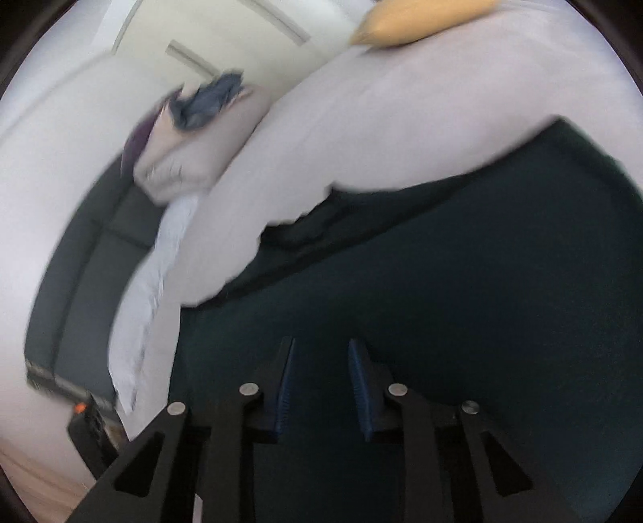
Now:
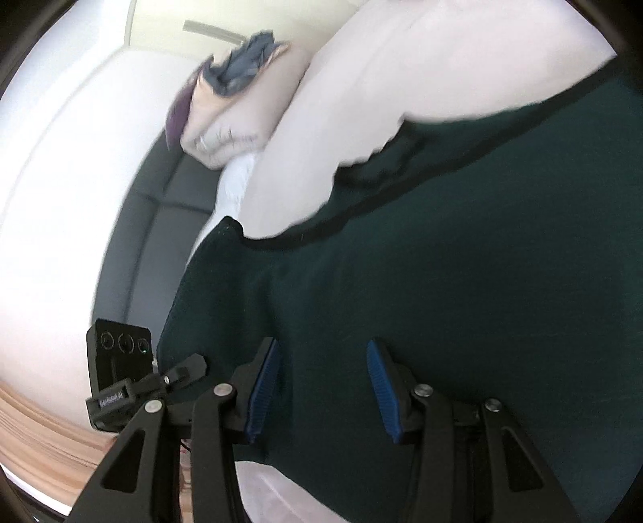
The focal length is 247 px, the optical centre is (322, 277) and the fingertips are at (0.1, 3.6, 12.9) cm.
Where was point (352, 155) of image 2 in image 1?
[281, 216]
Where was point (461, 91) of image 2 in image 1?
[391, 161]
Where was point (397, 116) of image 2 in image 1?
[330, 181]
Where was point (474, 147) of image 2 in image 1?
[395, 216]
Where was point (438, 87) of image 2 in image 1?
[371, 155]
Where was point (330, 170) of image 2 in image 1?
[262, 228]
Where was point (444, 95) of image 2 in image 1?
[375, 164]
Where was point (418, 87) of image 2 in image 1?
[354, 153]
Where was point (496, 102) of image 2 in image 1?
[415, 178]
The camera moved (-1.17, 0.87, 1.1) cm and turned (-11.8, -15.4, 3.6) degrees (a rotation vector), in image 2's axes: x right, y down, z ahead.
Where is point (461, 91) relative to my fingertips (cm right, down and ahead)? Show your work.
In image 1: (391, 161)
Lens distortion: too large to triangulate
Depth by eye ≈ 14.2 cm
Right of the camera ≈ 12.1 cm
Down from the camera ≈ -16.2 cm
Offset = (right, down, depth) − fingertips = (12.1, -16.2, 14.2) − (0.1, 3.6, 12.9) = (12.0, -19.8, 1.3) cm
Between the fingers? no
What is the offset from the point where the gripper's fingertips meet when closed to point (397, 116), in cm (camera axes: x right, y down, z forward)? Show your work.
In image 1: (330, 181)
Lens distortion: too large to triangulate
Depth by eye ≈ 21.4 cm
Right of the camera ≈ 8.1 cm
Down from the camera ≈ -17.2 cm
Offset = (right, down, depth) − fingertips = (8.1, -17.2, 21.4) − (0.1, 3.6, 12.9) = (8.0, -20.8, 8.5) cm
Between the fingers? no
